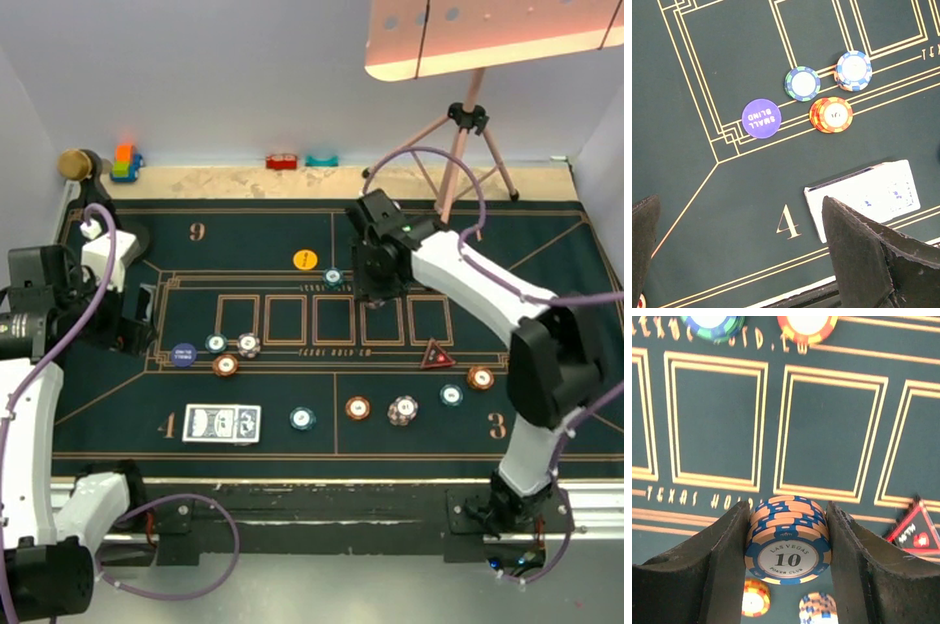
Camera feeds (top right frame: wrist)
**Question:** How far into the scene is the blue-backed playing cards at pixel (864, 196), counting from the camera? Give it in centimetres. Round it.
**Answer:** The z-distance from the camera to the blue-backed playing cards at pixel (864, 196) is 33 centimetres.

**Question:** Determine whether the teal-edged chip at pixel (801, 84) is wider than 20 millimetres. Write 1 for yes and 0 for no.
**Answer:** 1

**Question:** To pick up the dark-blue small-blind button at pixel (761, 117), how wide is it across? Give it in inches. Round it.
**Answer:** To grasp the dark-blue small-blind button at pixel (761, 117), the gripper must open about 2 inches.

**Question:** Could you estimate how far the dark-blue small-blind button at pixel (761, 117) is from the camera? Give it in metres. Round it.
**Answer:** Along the camera's viewing axis, the dark-blue small-blind button at pixel (761, 117) is 0.33 metres out.

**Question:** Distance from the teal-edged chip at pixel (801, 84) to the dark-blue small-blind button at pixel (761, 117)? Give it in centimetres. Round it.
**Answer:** Measured point to point, the dark-blue small-blind button at pixel (761, 117) and the teal-edged chip at pixel (801, 84) are 6 centimetres apart.

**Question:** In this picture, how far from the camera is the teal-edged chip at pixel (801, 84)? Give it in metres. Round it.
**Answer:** Along the camera's viewing axis, the teal-edged chip at pixel (801, 84) is 0.32 metres out.

